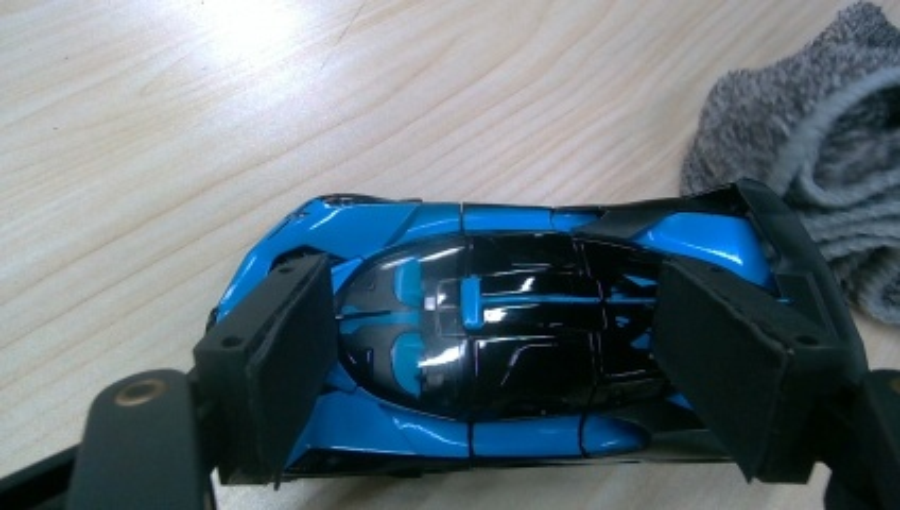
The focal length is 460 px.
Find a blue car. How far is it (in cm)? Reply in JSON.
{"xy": [495, 370], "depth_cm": 8.5}
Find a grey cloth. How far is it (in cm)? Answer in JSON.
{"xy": [839, 156], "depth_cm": 12.0}
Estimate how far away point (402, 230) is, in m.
0.102
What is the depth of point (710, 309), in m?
0.075
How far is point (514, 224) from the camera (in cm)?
10.4
